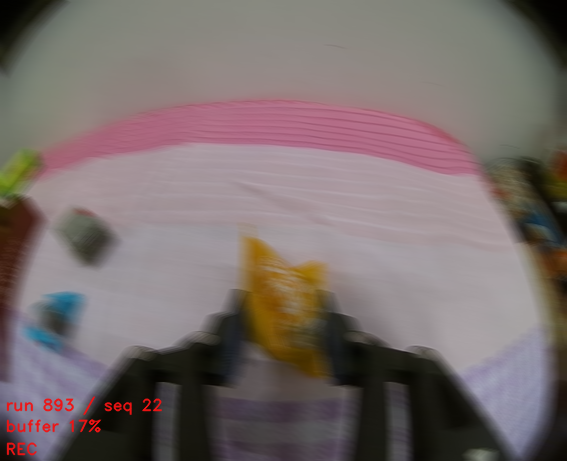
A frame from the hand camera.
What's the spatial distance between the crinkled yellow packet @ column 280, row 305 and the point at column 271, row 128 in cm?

approx. 25 cm

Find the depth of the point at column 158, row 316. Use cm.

approx. 11 cm

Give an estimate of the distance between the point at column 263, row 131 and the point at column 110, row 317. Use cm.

approx. 26 cm

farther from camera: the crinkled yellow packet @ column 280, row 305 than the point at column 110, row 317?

nope

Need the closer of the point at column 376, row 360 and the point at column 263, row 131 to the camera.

the point at column 376, row 360

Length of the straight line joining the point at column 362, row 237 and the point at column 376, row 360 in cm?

approx. 11 cm

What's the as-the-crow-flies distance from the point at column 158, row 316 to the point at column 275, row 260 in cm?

approx. 8 cm

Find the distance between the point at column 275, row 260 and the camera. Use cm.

approx. 10 cm

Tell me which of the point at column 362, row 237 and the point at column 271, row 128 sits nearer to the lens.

the point at column 362, row 237

